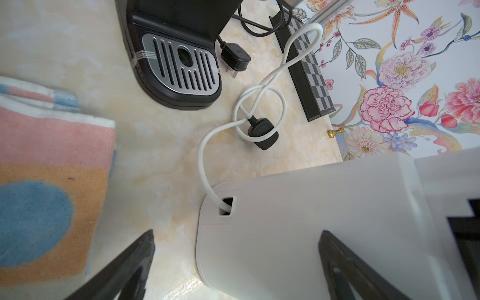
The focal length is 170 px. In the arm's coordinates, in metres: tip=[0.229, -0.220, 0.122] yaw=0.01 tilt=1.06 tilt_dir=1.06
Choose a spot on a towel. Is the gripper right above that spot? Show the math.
Towel: at (57, 144)
Spot straight below the gripper: (165, 232)
Gap right in the picture ≈ -0.092 m
Gap up in the picture ≈ 0.054 m
Picture right, in the arm's axes = (cos(yaw), sin(yaw)) = (cos(0.01), sin(0.01)) = (1.000, 0.010)
Picture up, in the arm's axes = (-sin(yaw), cos(yaw)) = (-0.010, 1.000)
Move = gap right × picture right + gap up × picture up = -0.092 × (1.000, 0.010) + 0.054 × (-0.010, 1.000) = (-0.093, 0.053) m
Target = tip + move = (0.229, -0.220) + (-0.093, 0.053) = (0.136, -0.167) m
Length of the move = √((-0.093)² + 0.053²) = 0.107 m
Lined up (within 0.02 m)? 0.107 ≥ 0.02, so no
